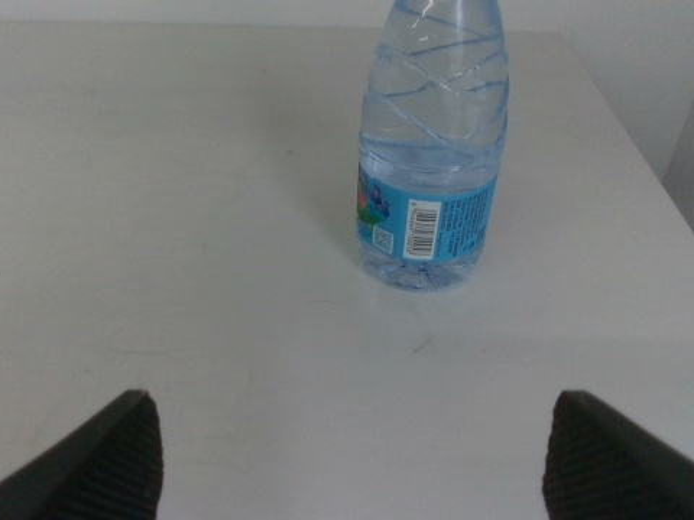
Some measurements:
Input: At what distance from the camera does the spot at x=68, y=266 appear in mm? Roughly is fine.
Output: Its depth is about 326 millimetres.
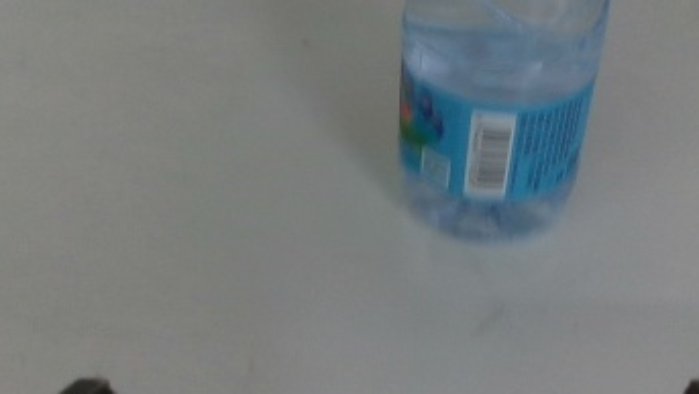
Input: At what distance from the camera does the bottle at x=504, y=54 appear in mm? Roughly is fine.
Output: Its depth is about 268 millimetres.
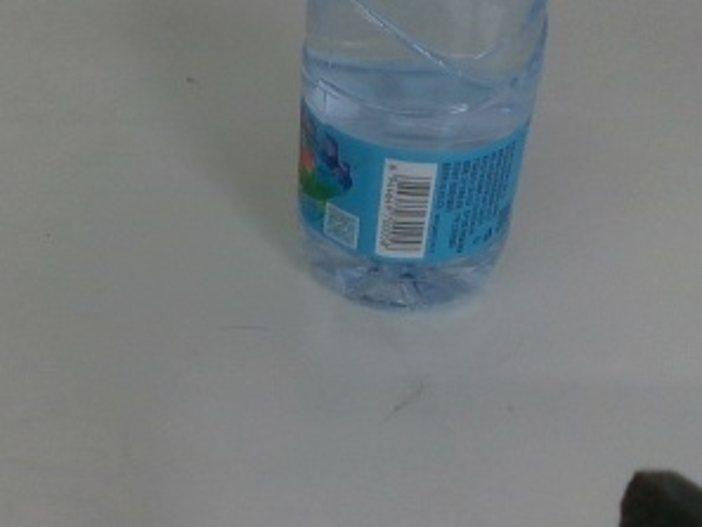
Input: At what distance from the camera does the spot at x=204, y=514 appear in mm? Roughly is fine.
Output: Its depth is about 261 millimetres.
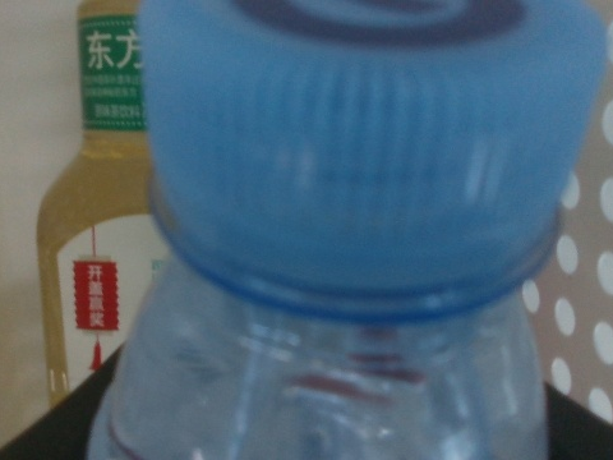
Input: At what distance from the camera does the pale-yellow bottle at x=95, y=256 appear in mm? Roughly is fine.
Output: Its depth is about 210 millimetres.
